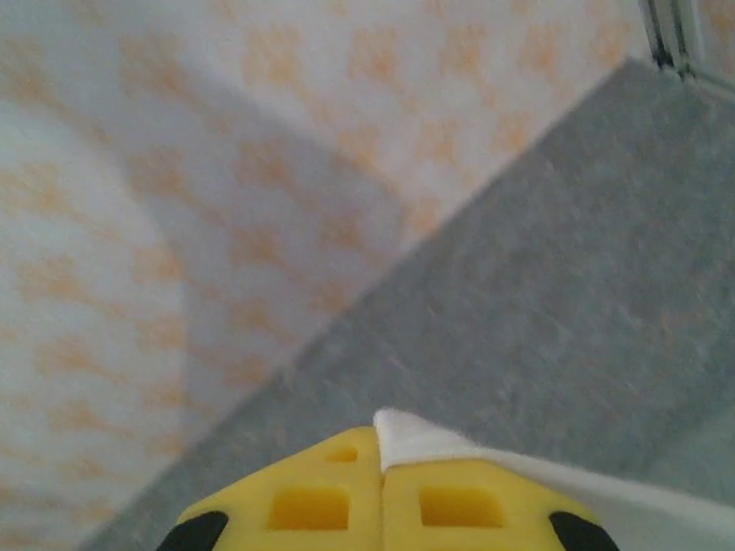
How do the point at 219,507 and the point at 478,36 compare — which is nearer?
the point at 219,507

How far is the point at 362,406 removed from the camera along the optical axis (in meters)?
0.572

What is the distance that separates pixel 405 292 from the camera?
0.610 m

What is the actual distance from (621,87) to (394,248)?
31.3 cm

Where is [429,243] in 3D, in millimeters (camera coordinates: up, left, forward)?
(39, -75, 623)

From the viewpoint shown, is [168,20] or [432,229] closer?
[168,20]

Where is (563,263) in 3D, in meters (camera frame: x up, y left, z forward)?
(0.012, -0.194, 0.511)

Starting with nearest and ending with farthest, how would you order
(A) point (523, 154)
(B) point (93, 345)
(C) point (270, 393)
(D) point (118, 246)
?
(D) point (118, 246) → (B) point (93, 345) → (A) point (523, 154) → (C) point (270, 393)

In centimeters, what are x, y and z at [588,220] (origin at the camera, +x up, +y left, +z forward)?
(5.5, -22.2, 51.7)

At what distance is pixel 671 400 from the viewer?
40.4 cm

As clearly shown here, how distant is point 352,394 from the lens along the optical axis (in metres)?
0.586

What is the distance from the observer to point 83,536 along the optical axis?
2.377ft

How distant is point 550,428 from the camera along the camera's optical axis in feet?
1.471

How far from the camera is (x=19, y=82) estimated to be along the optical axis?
38.1 centimetres

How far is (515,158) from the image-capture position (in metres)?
0.607

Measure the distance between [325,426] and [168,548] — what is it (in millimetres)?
547

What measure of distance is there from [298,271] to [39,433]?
0.334 m

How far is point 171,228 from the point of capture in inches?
19.62

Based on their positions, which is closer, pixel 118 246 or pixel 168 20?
pixel 168 20

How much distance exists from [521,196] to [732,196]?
0.660ft

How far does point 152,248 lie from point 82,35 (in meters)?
0.194

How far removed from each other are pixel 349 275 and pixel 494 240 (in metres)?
0.172

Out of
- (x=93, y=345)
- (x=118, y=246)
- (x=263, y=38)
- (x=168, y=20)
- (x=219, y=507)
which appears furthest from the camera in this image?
(x=93, y=345)
